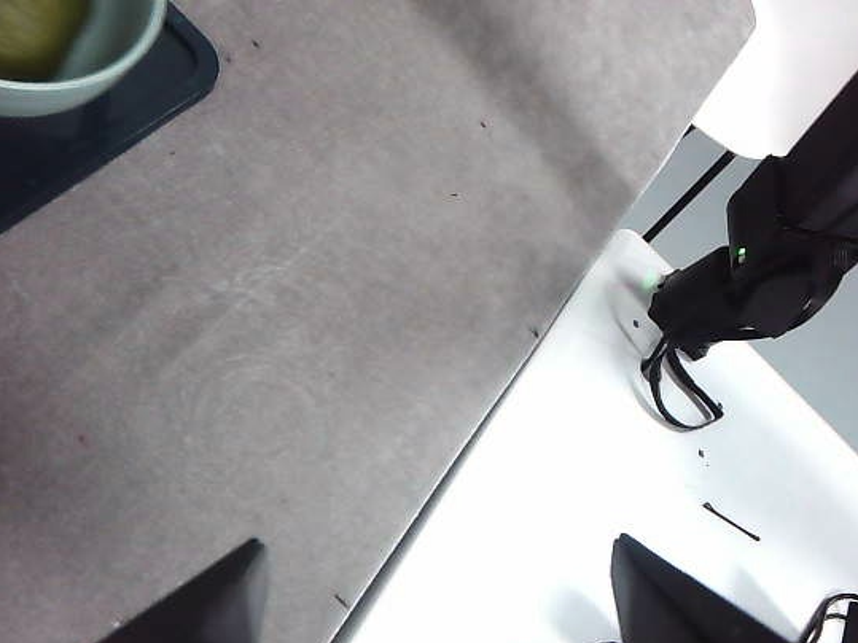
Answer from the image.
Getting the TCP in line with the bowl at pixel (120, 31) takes 144mm left and 105mm up.
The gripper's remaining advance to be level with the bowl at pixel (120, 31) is 253mm.
